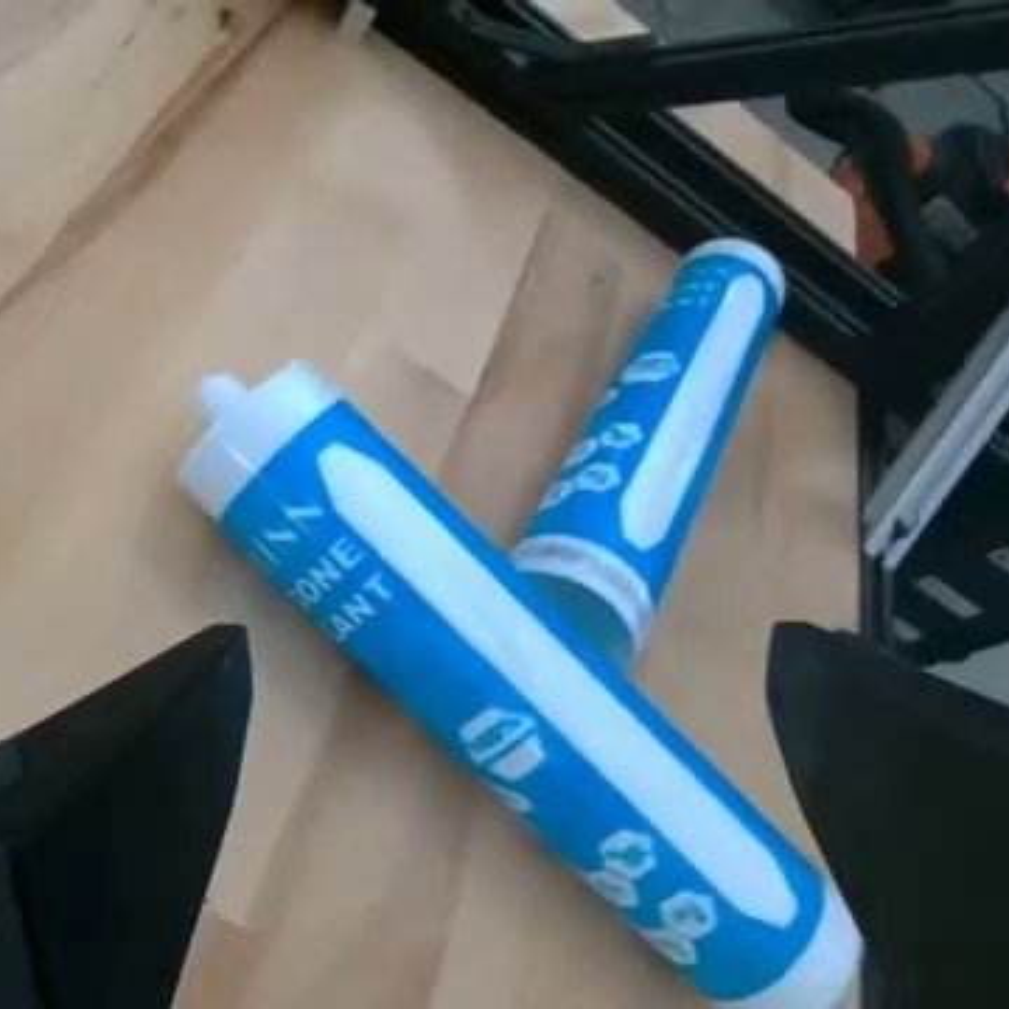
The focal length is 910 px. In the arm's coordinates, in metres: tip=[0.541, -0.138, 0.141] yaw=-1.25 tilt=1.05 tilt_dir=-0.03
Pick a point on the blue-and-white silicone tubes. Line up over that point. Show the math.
Blue-and-white silicone tubes: pixel (511, 716)
Going straight down, the gripper lands at: (169, 891)
Error right in the image ≈ 0.066 m
Error up in the image ≈ 0.040 m
Image right, in the arm's axes = (cos(yaw), sin(yaw)) = (cos(-1.25), sin(-1.25)) = (0.315, -0.949)
Image up, in the arm's axes = (-sin(yaw), cos(yaw)) = (0.949, 0.315)
Move = error right × image right + error up × image up = 0.066 × (0.315, -0.949) + 0.040 × (0.949, 0.315) = (0.059, -0.050) m
New position = tip + move = (0.541, -0.138) + (0.059, -0.050) = (0.600, -0.188) m
Length of the move = √(0.059² + (-0.050)²) = 0.077 m
Lined up before the move (within 0.02 m)? 0.077 ≥ 0.02, so no
